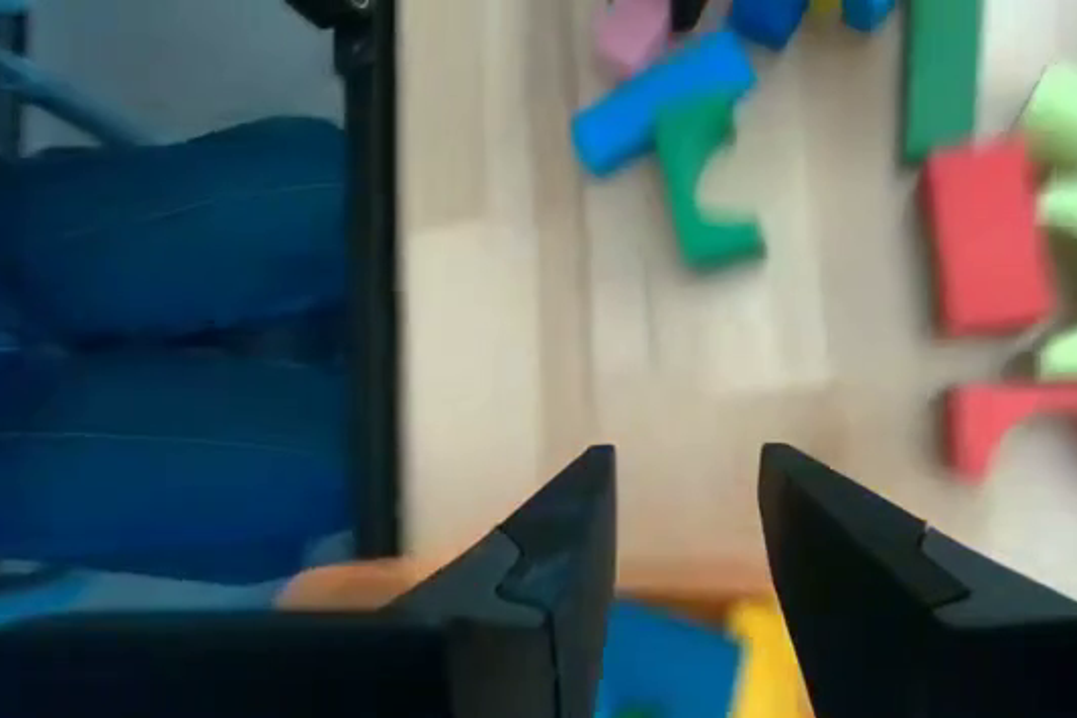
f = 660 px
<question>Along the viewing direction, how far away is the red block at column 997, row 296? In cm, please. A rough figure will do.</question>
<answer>21 cm</answer>
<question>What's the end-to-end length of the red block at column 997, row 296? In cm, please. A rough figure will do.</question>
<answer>6 cm</answer>
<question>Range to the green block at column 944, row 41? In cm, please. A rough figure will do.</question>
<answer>23 cm</answer>
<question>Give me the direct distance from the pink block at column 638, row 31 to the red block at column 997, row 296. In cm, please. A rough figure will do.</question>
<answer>17 cm</answer>
